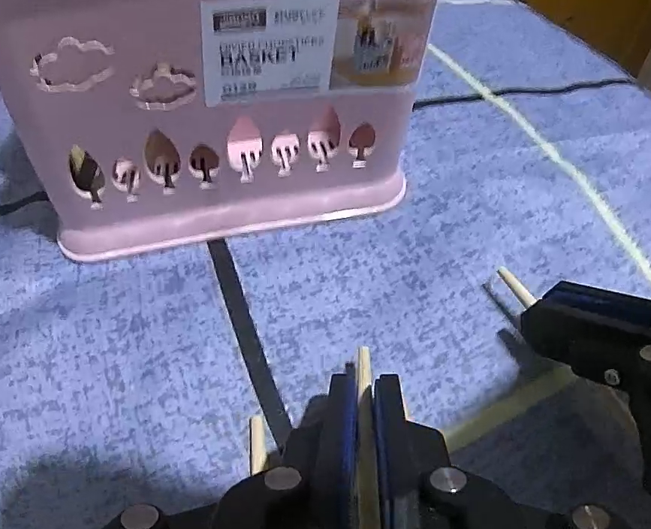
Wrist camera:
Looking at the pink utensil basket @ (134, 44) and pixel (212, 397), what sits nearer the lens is the pink utensil basket @ (134, 44).
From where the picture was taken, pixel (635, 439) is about 12.5cm away.
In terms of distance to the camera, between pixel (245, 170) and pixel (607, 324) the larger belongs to pixel (245, 170).
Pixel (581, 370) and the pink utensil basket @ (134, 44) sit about 15.4cm from each other.
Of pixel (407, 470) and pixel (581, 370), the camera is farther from pixel (581, 370).
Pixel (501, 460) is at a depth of 12.3cm.
